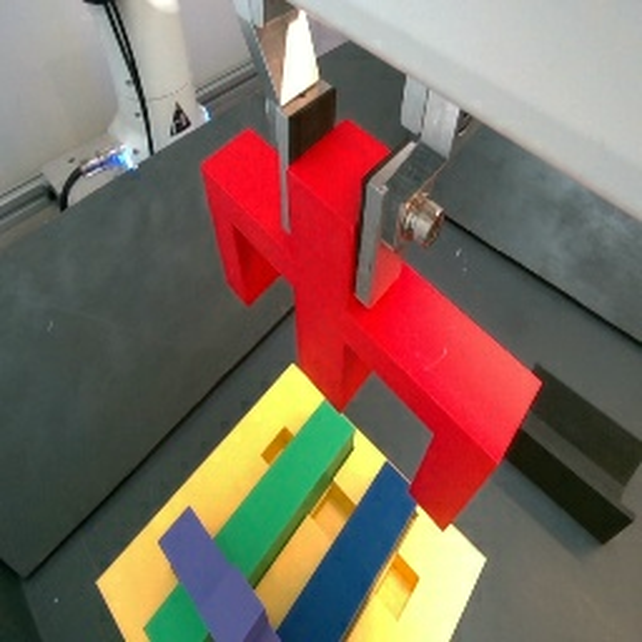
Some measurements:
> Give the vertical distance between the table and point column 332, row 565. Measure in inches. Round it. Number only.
3
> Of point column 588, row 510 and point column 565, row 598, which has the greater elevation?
point column 588, row 510
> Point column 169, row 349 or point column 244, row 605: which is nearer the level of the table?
point column 169, row 349
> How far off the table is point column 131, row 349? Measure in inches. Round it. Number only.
3
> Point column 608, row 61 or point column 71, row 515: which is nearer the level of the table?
point column 71, row 515
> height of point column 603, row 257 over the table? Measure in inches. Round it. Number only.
2
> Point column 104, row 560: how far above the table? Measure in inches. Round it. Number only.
0
